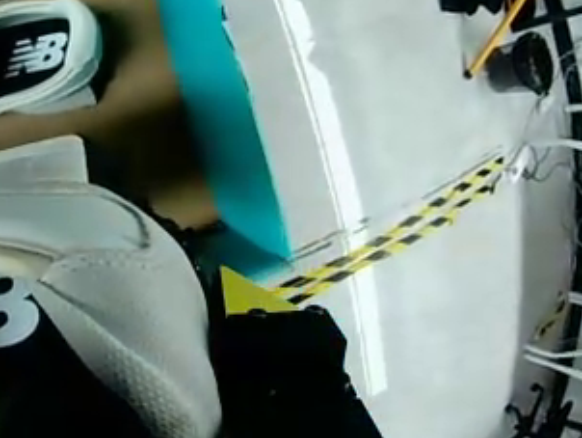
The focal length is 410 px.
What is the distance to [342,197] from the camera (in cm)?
142.2

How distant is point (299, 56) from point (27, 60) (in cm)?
110.4

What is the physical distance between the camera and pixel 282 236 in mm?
274

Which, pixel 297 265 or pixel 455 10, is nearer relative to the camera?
pixel 297 265

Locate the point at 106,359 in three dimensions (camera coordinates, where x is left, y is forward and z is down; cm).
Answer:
(3.1, 6.7, 2.7)

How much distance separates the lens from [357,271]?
4.952ft

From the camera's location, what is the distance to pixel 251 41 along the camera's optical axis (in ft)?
3.85

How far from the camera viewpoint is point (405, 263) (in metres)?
1.63

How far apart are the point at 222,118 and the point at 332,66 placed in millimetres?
1134

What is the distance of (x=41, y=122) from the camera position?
31.3 cm

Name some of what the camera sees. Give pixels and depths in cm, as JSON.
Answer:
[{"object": "teal shoebox", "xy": [211, 95], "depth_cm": 29.7}]

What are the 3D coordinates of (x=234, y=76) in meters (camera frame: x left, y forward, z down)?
(0.035, 0.245, -0.090)

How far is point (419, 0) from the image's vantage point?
4.845 ft

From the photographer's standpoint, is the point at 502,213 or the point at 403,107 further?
the point at 502,213

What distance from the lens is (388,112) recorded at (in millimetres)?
1463

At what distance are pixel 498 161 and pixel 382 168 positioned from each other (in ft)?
2.60

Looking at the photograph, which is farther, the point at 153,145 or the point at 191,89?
the point at 153,145

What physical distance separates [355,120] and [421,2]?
2.077 ft
